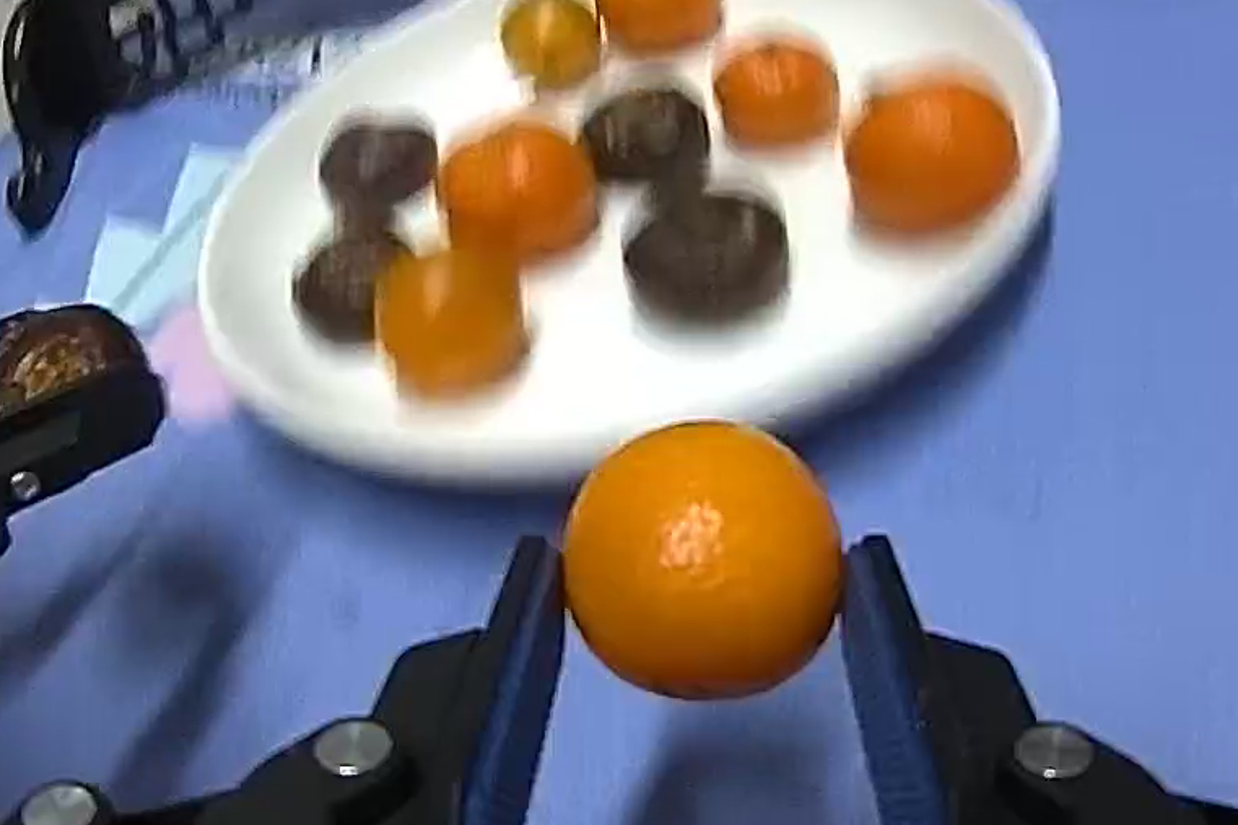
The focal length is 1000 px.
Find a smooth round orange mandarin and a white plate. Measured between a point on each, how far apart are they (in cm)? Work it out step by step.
Smooth round orange mandarin: pixel (701, 547), depth ≈ 11.5 cm
White plate: pixel (882, 4), depth ≈ 32.6 cm
Gap across the image ≈ 14.5 cm
Depth gap = 32.6 - 11.5 = 21.1 cm
Total distance = sqrt(gap across the image^2 + depth gap^2) = sqrt(14.5^2 + 21.1^2) = 25.6 cm
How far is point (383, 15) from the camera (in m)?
0.46
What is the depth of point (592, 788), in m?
0.18
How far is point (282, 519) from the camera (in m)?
0.24
